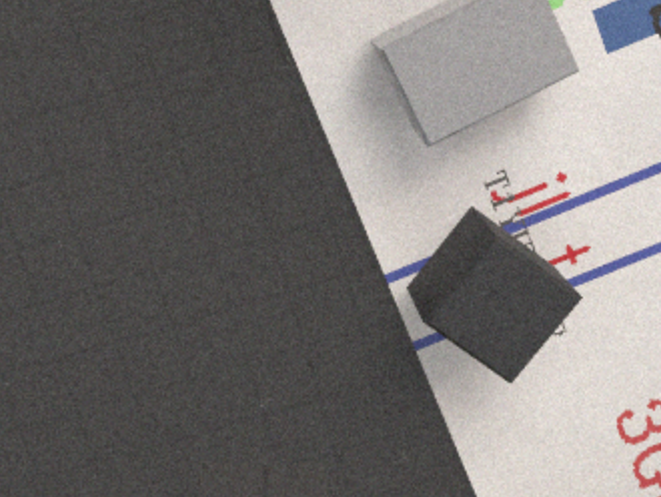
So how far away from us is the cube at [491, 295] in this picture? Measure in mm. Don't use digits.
Three hundred fifty-seven millimetres.
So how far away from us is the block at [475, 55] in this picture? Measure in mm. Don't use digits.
Three hundred forty-three millimetres.
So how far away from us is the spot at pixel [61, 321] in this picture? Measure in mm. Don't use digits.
Three hundred eighty-seven millimetres.
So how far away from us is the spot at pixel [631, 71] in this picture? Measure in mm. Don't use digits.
Three hundred seventy-seven millimetres.
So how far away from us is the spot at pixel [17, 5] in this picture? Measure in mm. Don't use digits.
Three hundred fifty-four millimetres.
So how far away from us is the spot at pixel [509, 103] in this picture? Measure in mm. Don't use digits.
Three hundred forty-eight millimetres.
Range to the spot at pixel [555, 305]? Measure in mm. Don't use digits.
Three hundred sixty millimetres.
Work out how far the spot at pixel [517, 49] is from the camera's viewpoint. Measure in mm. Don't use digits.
Three hundred forty-four millimetres.
